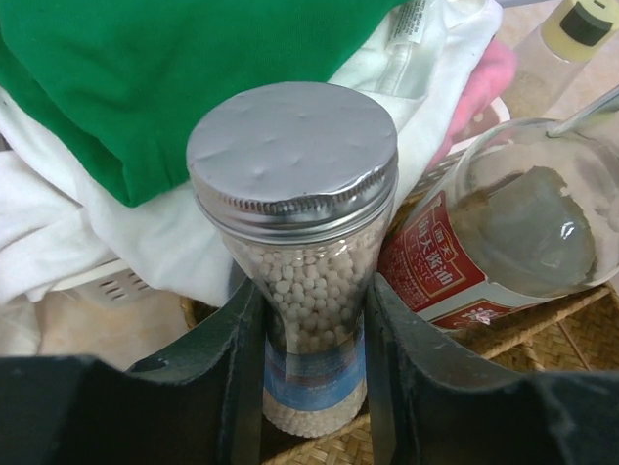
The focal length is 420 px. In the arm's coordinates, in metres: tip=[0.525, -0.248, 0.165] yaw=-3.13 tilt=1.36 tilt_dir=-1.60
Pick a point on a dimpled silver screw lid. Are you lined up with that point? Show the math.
Dimpled silver screw lid: at (290, 149)
Spot straight below the gripper: (316, 284)
Gap right in the picture: about -0.019 m
Gap up in the picture: about 0.010 m
Picture right, in the arm's axes = (cos(yaw), sin(yaw)) = (cos(-3.13), sin(-3.13)) = (-1.000, -0.012)
Picture up, in the arm's axes = (-sin(yaw), cos(yaw)) = (0.012, -1.000)
Move = gap right * picture right + gap up * picture up = -0.019 * (-1.000, -0.012) + 0.010 * (0.012, -1.000) = (0.019, -0.010) m
Goal = tip + move = (0.525, -0.248) + (0.019, -0.010) = (0.544, -0.258) m
Distance to move = sqrt(0.019^2 + (-0.010)^2) = 0.021 m
Lined up (within 0.02 m)? 0.021 >= 0.02, so no
